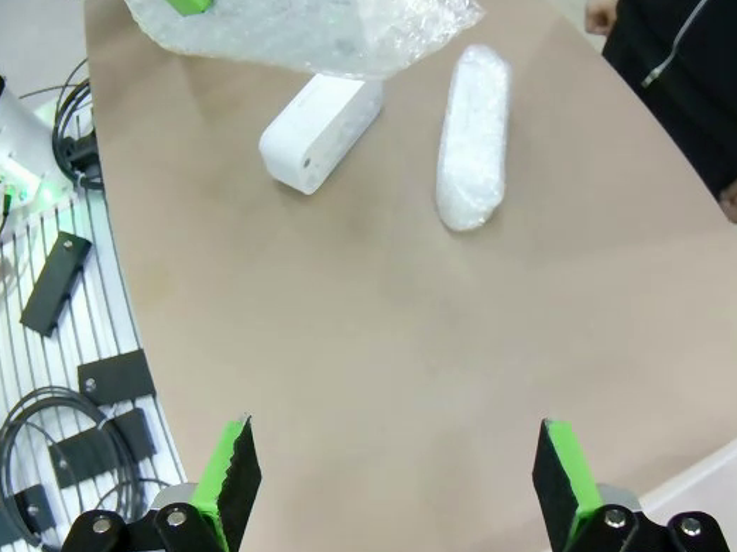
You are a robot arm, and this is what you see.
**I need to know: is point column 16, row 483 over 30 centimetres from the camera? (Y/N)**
Y

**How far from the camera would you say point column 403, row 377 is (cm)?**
approx. 42.5 centimetres

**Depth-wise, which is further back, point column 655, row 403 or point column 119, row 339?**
point column 119, row 339

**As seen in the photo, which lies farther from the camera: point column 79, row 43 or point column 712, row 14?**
point column 79, row 43

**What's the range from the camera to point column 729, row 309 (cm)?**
approx. 42.2 centimetres

